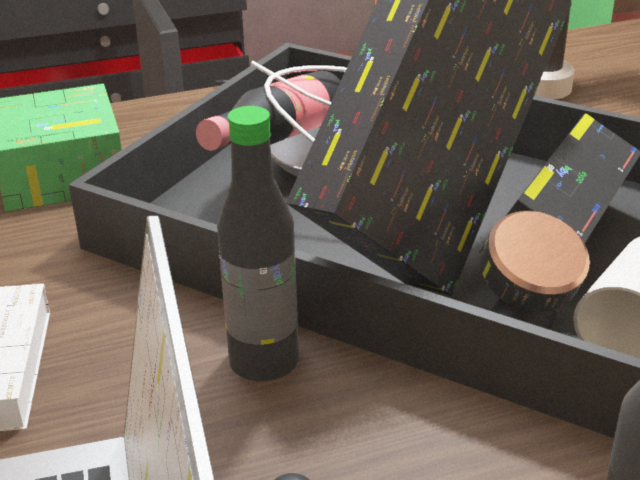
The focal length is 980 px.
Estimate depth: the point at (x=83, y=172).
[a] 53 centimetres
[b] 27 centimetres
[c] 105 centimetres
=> c
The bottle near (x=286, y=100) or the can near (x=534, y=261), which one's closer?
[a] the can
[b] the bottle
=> a
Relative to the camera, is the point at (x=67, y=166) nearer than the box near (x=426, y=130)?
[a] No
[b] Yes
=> a
